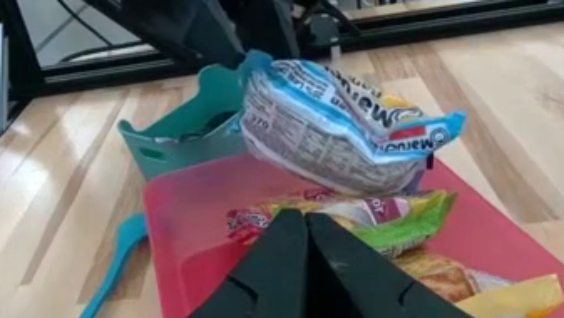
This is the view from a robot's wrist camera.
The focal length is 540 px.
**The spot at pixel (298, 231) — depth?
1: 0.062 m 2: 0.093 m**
2

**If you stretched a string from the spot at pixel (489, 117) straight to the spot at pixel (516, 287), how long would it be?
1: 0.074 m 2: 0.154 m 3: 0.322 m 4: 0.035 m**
3

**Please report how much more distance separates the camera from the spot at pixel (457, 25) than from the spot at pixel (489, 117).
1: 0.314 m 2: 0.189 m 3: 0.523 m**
2

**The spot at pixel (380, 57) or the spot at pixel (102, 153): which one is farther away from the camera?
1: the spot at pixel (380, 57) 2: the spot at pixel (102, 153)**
1

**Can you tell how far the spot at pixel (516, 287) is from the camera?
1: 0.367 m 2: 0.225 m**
2

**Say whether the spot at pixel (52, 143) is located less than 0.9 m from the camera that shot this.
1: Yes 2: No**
1

